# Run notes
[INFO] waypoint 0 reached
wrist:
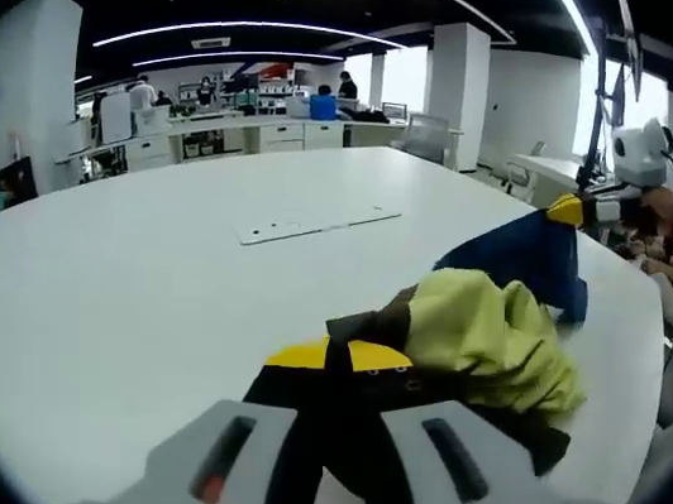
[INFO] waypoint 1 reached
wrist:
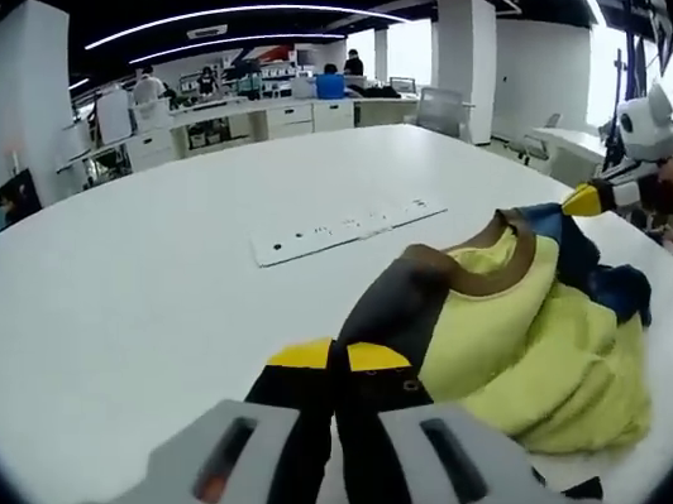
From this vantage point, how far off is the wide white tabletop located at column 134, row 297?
About 24.0 cm.

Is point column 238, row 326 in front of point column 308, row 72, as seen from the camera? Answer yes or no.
yes

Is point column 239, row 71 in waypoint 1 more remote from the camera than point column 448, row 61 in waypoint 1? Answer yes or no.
yes

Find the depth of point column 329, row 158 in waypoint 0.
Roughly 86.4 cm from the viewpoint.

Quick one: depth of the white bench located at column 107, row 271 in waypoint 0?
Depth: 27.8 cm.

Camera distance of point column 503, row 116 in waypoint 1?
Its depth is about 372.8 cm.

